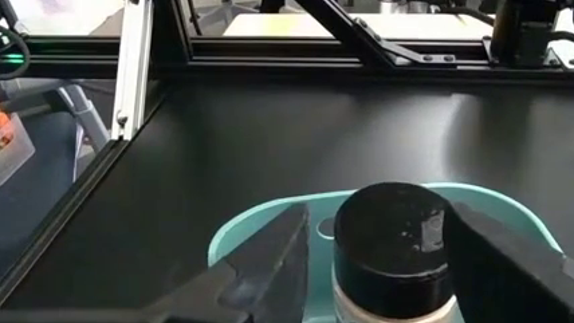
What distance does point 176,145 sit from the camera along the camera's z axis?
38.9 cm

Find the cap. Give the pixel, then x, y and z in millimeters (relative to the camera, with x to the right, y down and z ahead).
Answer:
[394,311], at (33, 46, 131)

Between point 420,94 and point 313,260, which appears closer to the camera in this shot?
point 313,260

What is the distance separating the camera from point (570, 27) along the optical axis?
1.411 ft

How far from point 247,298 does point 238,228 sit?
138 millimetres

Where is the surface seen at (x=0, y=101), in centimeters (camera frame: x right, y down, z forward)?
(-57.5, -12.3, 93.8)

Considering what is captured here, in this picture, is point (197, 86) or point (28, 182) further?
point (28, 182)

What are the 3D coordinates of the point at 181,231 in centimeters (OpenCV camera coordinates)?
(-7.1, 4.8, 31.0)

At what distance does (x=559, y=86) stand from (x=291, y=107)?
0.259m

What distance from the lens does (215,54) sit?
0.501 metres

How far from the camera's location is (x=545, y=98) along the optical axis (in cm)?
38.2

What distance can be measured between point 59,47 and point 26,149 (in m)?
0.406

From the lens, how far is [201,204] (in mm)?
328

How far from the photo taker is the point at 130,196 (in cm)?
34.5

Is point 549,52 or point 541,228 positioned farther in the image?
point 549,52

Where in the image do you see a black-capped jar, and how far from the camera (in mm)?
(394, 251), 131 mm

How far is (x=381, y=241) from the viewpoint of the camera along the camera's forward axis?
5.28 inches

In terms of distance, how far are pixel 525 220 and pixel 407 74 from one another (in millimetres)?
274

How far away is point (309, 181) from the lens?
332 millimetres
